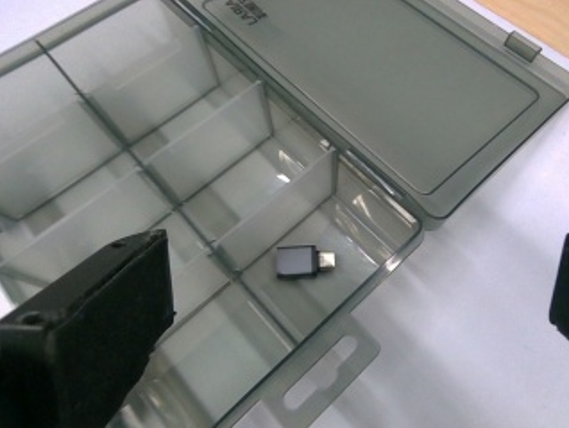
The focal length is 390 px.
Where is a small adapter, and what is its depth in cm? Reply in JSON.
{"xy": [301, 262], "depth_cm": 17.6}
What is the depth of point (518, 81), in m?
0.218
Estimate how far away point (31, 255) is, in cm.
14.8
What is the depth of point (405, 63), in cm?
22.6
